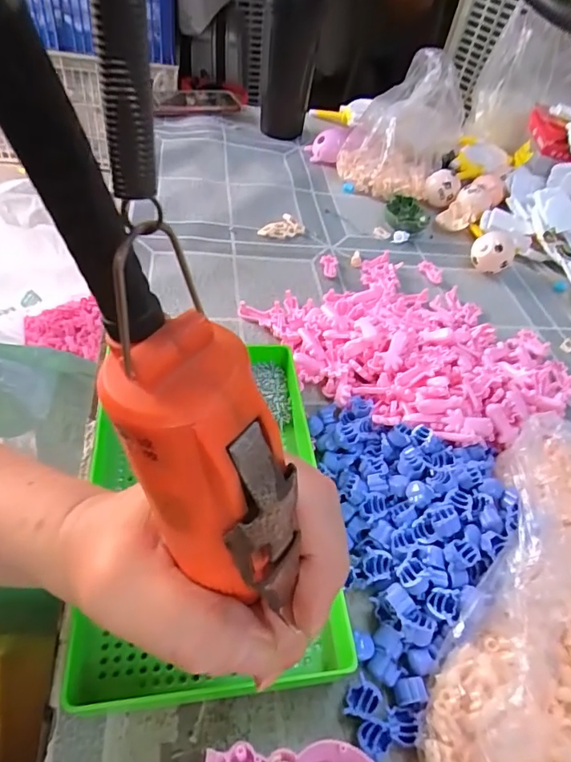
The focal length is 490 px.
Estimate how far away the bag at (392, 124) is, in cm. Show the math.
Opposite edges: (445, 53), (357, 192)
Actual size ≈ 22.6 cm
Size in the image = √((445 - 357)² + (192 - 53)²) = 165 px
Distance from the camera = focal length × actual size / size in the image = 490 × 22.6 / 165 = 67.1 cm
